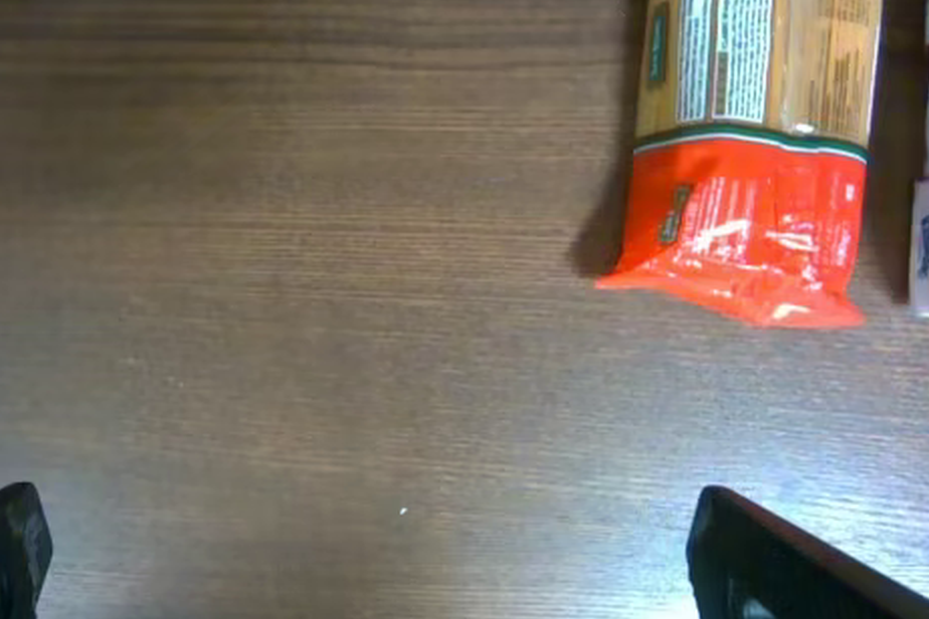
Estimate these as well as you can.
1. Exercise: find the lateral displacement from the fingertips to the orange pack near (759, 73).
right by 14.1 cm
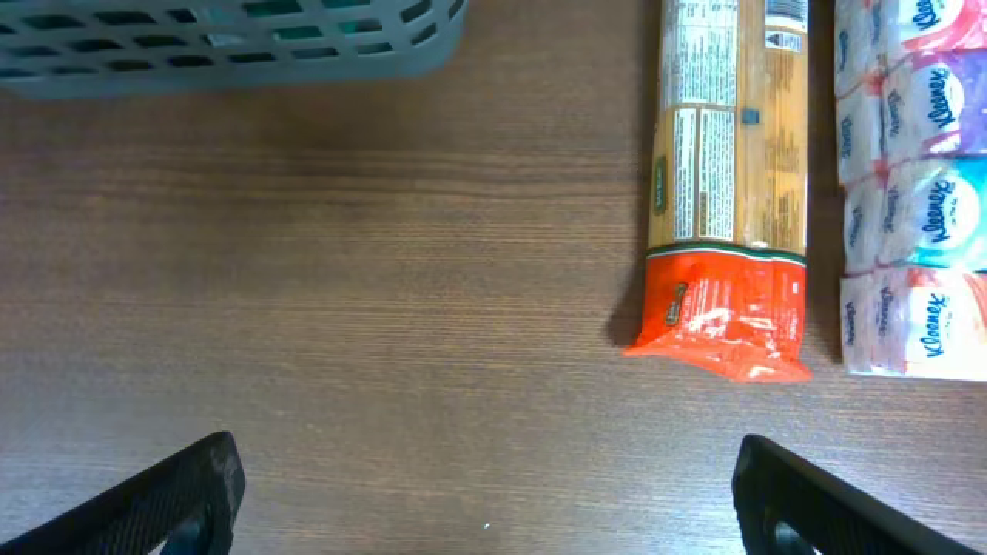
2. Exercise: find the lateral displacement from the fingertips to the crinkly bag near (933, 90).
right by 21.5 cm
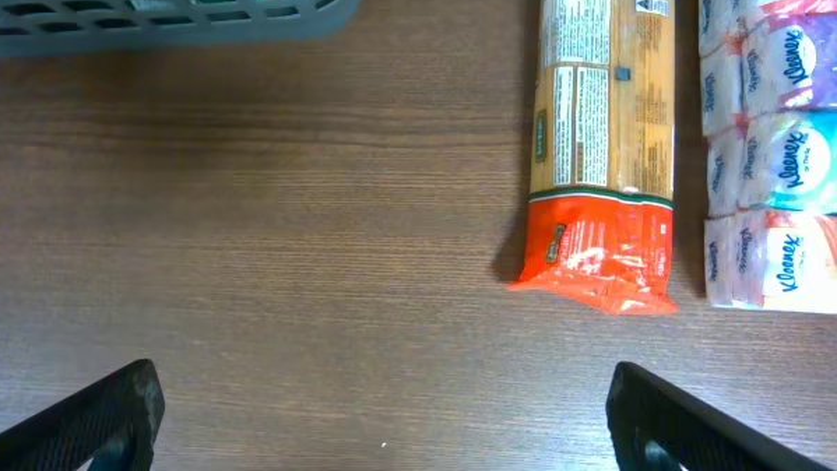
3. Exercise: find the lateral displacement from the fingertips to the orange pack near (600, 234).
right by 12.1 cm
